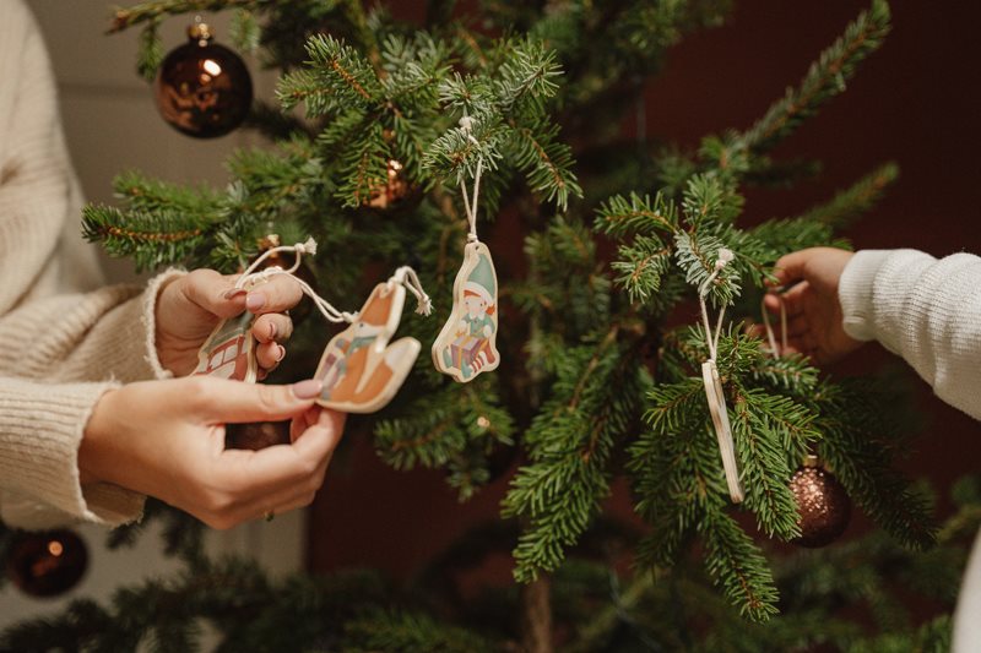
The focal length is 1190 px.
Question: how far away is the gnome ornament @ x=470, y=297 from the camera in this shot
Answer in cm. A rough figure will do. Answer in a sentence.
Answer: From where the picture was taken, the gnome ornament @ x=470, y=297 is about 77 cm away.

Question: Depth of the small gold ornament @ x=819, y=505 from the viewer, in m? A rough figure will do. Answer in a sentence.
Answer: Seen from the camera, the small gold ornament @ x=819, y=505 lies at a depth of 0.79 m.

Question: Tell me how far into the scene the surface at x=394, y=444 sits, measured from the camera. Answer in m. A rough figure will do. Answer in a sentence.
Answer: From the viewpoint of this photo, the surface at x=394, y=444 is 0.87 m away.

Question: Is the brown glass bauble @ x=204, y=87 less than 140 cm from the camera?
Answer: yes

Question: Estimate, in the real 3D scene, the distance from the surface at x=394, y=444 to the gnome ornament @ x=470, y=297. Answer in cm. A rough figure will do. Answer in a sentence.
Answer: The segment joining the surface at x=394, y=444 and the gnome ornament @ x=470, y=297 has a length of 16 cm.

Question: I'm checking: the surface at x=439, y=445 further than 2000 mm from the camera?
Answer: no

